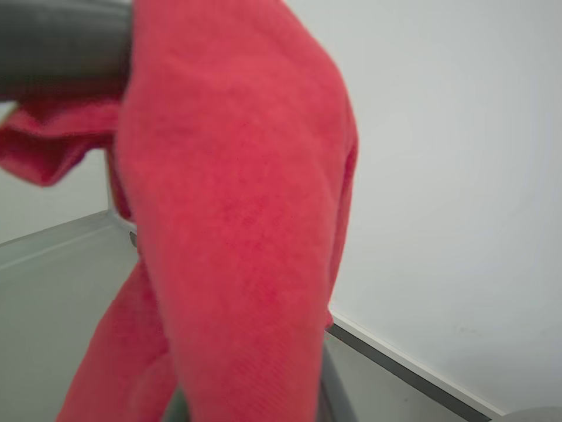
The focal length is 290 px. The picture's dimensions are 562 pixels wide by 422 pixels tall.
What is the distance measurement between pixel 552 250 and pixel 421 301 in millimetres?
198

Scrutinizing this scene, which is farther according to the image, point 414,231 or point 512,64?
point 414,231

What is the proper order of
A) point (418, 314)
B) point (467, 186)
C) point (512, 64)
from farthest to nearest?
point (418, 314) → point (467, 186) → point (512, 64)

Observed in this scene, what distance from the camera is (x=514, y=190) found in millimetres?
398

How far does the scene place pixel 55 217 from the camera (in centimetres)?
67.7

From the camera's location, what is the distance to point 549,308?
39.6cm

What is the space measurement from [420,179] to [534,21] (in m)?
0.226

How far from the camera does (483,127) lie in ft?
1.327

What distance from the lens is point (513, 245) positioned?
41.1 cm

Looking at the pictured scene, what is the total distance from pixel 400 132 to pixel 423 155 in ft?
0.163

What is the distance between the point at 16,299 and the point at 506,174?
87.7cm

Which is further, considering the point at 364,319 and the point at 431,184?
the point at 364,319

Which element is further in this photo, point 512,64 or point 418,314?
point 418,314

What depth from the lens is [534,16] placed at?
346 millimetres

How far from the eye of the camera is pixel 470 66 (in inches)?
15.55

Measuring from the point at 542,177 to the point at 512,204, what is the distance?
0.156 feet

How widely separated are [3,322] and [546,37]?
0.930 metres

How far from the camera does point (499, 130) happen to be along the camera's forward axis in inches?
15.53

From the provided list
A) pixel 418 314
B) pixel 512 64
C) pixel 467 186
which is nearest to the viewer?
pixel 512 64

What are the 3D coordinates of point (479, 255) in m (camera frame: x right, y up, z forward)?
(0.301, -0.067, 0.437)

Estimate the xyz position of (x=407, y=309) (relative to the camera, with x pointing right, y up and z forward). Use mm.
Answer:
(228, -178, 513)

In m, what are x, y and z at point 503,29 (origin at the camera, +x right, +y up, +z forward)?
(0.275, 0.226, 0.366)

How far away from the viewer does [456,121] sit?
421 mm
